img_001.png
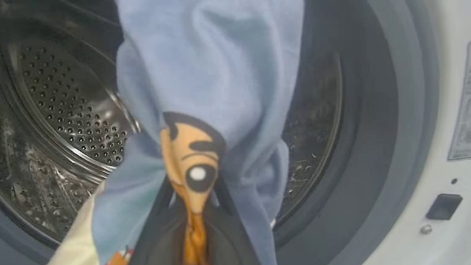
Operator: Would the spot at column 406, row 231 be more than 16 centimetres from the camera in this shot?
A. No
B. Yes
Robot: B.
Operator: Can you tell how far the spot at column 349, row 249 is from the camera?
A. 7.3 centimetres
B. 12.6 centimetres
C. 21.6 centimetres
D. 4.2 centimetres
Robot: C.
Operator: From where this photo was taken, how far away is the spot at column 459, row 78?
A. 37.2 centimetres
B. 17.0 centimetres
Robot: B.
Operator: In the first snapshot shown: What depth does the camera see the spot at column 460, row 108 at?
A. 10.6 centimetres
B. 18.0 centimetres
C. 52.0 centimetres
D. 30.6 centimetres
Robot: B.
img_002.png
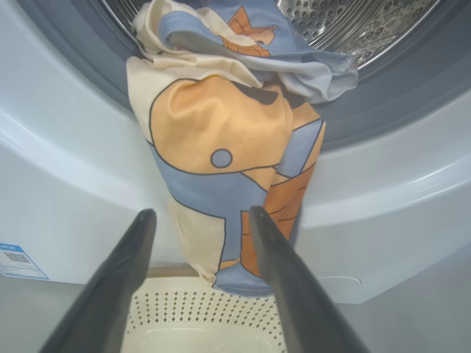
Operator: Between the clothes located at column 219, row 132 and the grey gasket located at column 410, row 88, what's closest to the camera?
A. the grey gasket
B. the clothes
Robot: B.
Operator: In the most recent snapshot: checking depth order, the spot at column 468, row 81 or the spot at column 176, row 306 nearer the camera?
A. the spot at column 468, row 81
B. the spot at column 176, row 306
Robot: A.
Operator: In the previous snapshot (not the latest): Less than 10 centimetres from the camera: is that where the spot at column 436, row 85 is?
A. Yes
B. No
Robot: B.
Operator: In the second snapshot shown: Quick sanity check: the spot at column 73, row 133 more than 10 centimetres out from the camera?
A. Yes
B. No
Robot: A.
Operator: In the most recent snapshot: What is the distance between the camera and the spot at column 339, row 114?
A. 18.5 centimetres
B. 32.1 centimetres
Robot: A.
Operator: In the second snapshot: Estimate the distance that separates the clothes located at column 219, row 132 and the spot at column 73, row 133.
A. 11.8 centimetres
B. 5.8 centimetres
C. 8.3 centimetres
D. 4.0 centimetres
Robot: A.
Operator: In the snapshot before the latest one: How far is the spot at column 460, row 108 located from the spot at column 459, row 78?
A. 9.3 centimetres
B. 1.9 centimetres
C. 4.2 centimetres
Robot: B.
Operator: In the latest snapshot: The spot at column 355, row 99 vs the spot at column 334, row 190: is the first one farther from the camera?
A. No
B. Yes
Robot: A.
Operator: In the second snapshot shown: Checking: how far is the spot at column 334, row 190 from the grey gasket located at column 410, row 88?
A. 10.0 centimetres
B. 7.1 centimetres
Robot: A.
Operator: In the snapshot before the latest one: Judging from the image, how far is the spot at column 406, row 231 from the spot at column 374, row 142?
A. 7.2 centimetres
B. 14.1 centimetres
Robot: A.
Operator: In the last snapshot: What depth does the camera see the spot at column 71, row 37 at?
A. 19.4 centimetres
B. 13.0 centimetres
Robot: B.
